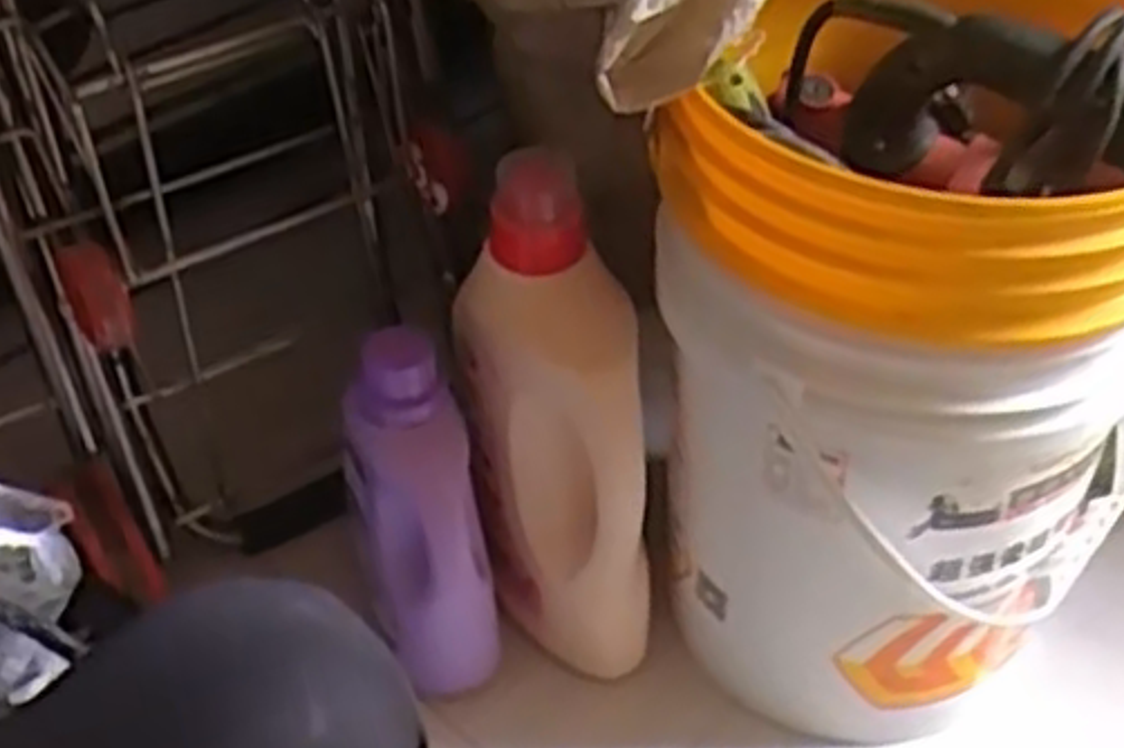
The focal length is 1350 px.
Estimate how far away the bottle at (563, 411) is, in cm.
89.7
